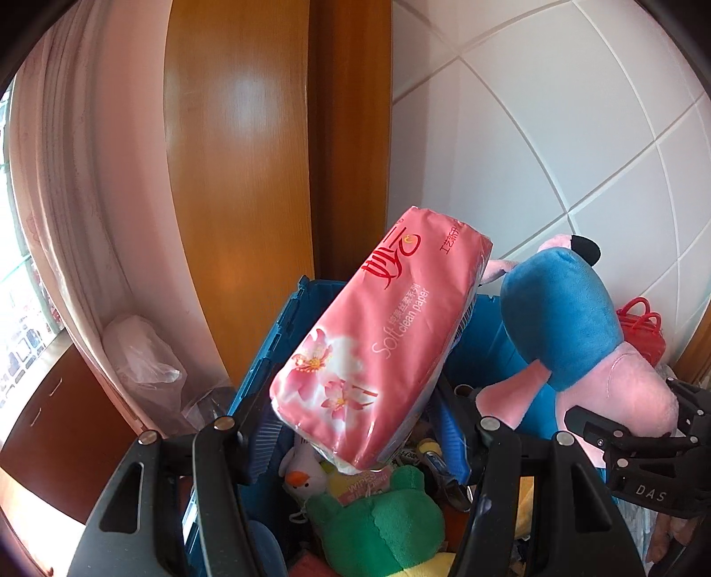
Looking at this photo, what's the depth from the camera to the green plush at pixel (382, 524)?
About 17.5 centimetres
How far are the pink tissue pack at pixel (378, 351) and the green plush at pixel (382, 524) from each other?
About 20.0 centimetres
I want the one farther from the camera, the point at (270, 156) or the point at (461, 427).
The point at (270, 156)
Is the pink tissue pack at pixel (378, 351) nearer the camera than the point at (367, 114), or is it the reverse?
The pink tissue pack at pixel (378, 351)
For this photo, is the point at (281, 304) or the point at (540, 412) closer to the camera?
The point at (540, 412)
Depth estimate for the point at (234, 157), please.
About 37.7 centimetres
